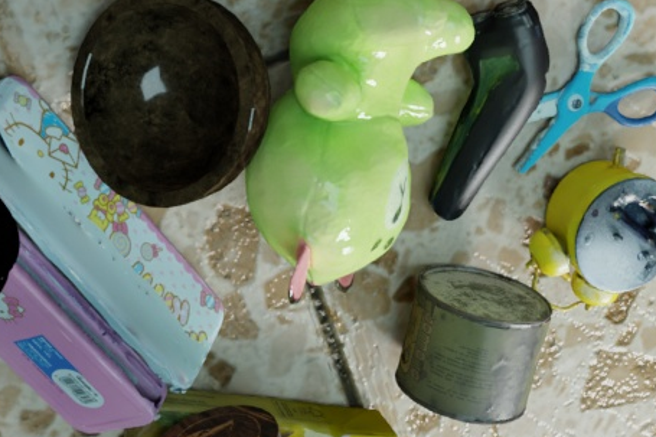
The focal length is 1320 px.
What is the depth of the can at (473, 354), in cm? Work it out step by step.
Endpoints: (491, 270), (450, 417)
True span ≈ 10.0 cm
Apparent span = sqrt((491 - 450)^2 + (417 - 270)^2) = 153 px
Depth = focal length * true span / apparent span = 1320 * 10.0 / 153 = 86.3 cm
